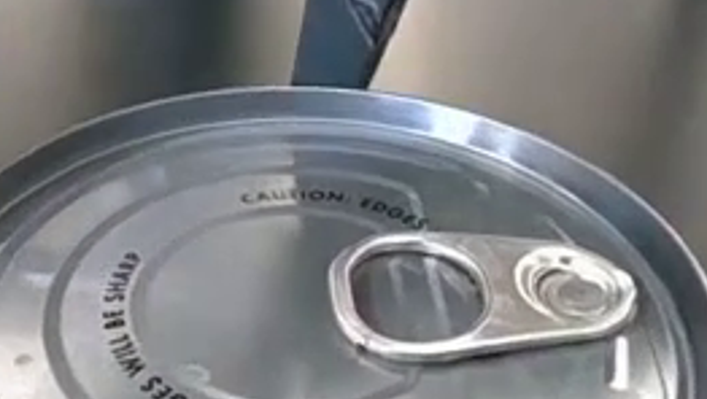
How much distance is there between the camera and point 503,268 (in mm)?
99

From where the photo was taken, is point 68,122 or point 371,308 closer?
point 371,308

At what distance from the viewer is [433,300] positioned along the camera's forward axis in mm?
95

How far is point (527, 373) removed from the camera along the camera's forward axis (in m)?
0.089

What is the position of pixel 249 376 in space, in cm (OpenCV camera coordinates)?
(-1.0, 1.7, 8.5)

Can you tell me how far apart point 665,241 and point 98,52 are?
0.175 metres

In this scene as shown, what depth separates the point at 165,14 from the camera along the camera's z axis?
26.3 cm

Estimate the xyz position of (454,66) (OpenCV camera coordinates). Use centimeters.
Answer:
(2.5, -3.5, 24.4)

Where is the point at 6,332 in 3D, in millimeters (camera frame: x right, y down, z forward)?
(-36, 14, 86)

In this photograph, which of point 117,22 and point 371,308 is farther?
point 117,22

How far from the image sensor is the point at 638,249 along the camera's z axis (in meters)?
0.108

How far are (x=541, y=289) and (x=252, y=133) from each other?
0.147 feet

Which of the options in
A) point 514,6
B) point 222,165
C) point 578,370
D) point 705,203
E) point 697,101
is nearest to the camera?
point 578,370

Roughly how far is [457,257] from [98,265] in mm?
40

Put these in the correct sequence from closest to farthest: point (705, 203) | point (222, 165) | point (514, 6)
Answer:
point (222, 165), point (705, 203), point (514, 6)

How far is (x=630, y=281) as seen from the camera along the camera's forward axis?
10.0 cm

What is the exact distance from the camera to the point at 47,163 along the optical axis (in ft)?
0.355

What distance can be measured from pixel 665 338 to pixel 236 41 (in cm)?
17.7

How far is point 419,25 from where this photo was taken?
26.9 cm

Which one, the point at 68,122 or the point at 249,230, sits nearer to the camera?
the point at 249,230

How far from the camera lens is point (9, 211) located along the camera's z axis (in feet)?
0.335

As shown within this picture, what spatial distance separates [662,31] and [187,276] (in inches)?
8.46

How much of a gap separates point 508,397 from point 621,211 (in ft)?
0.113
